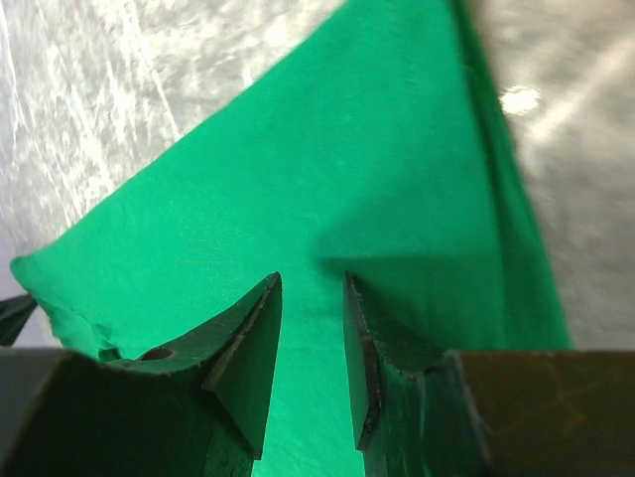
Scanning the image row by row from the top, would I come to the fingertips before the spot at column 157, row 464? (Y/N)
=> Y
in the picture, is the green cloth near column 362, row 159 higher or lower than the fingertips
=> higher
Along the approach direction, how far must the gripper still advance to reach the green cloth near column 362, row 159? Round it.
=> 2cm
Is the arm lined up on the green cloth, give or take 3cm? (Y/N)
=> N
